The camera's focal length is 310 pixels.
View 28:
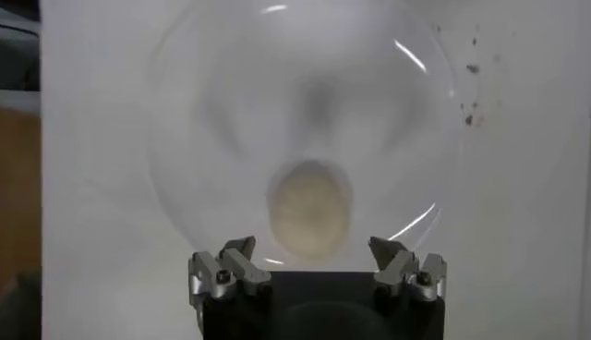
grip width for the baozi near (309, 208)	3.7 inches.
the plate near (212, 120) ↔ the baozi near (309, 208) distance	5.3 inches.
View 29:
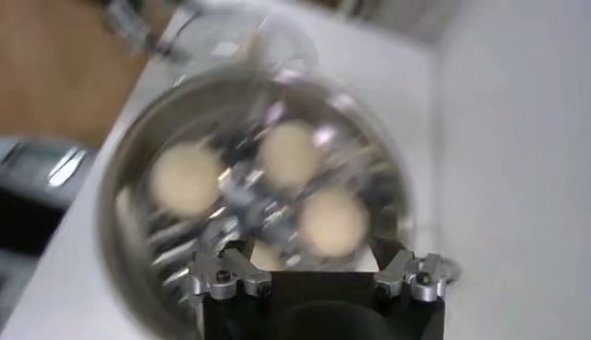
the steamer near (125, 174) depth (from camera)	11.4 inches.
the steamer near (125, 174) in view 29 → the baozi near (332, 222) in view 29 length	8.3 inches.
